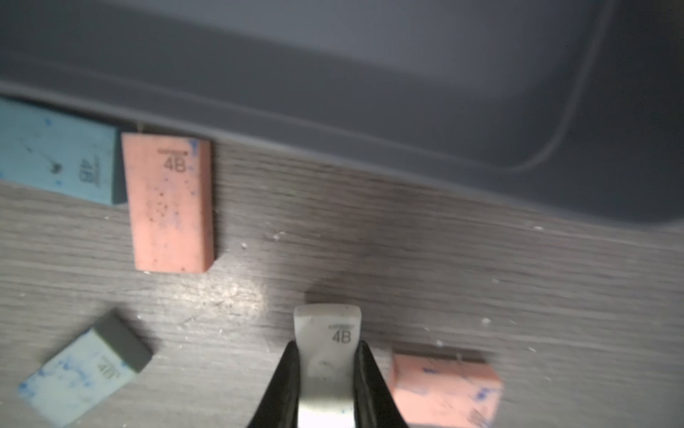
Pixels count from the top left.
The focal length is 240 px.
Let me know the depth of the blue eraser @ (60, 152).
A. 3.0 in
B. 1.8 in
A
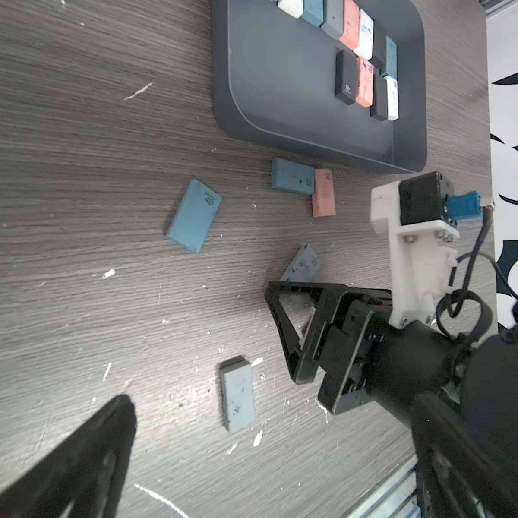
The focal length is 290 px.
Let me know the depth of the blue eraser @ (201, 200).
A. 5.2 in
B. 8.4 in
B
